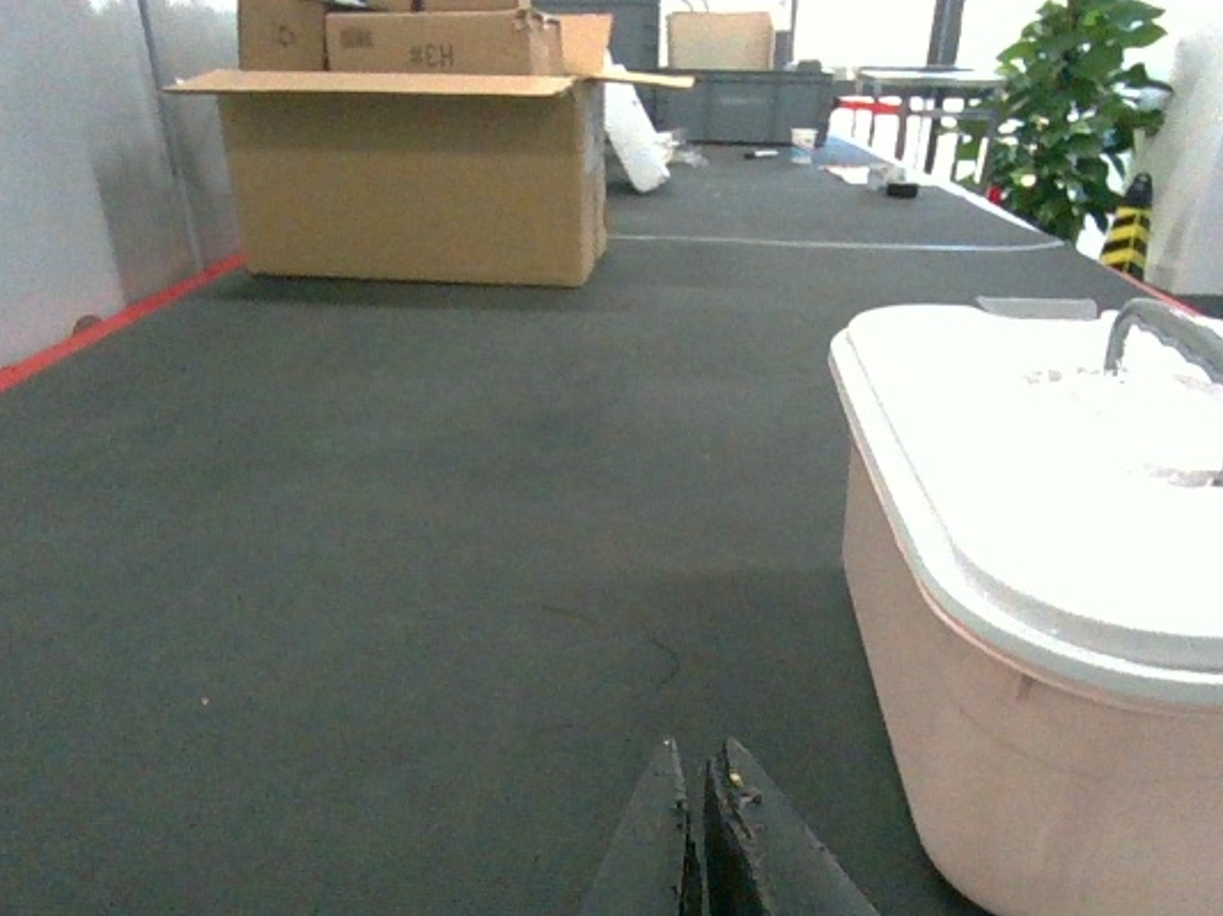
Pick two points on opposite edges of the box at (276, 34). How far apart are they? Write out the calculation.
Physical span ≈ 10.3 cm
Edge pixels: (239, 34), (324, 34)
Apparent span = 324 − 239 = 85 px
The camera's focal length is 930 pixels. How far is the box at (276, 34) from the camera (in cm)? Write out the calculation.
Distance from the camera = focal length × physical span / apparent span = 930 × 10.3 / 85 = 112.7 cm
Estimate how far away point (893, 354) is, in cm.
43.8
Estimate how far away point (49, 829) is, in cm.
38.6
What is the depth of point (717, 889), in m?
0.086
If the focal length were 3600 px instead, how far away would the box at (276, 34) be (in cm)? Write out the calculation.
Distance from the camera = focal length × physical span / apparent span = 3600 × 10.3 / 85 = 436.2 cm
